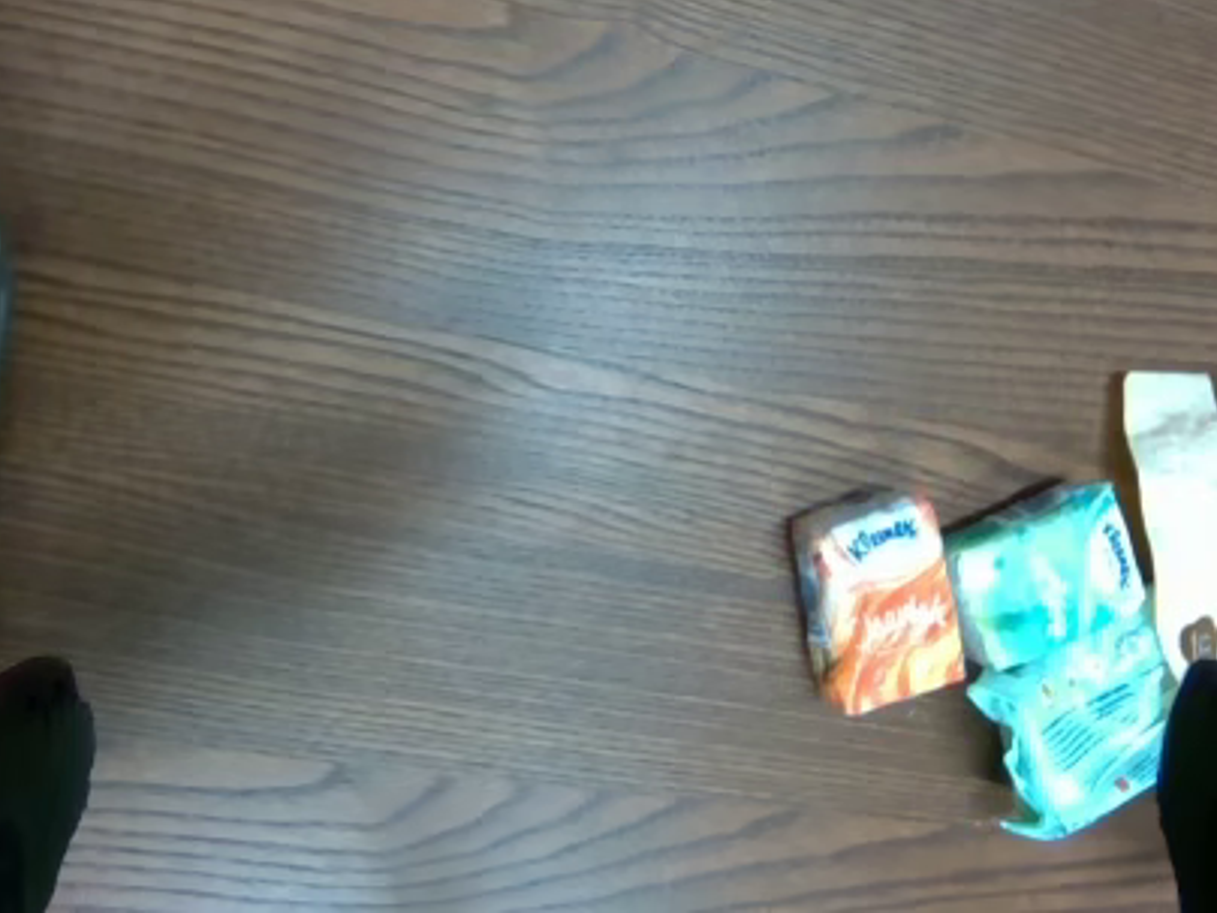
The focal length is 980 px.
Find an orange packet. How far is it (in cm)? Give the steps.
Position in the image: (875, 592)
Edge pixels: (856, 495), (895, 699)
Size in pixels = sqrt((895 - 856)**2 + (699 - 495)**2) = 208 px
True size ~ 7.8 cm
Distance = focal length * true size / size in pixels = 980 * 7.8 / 208 = 36.8 cm
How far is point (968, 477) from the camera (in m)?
0.402
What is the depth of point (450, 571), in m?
0.361
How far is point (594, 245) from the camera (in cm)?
36.8
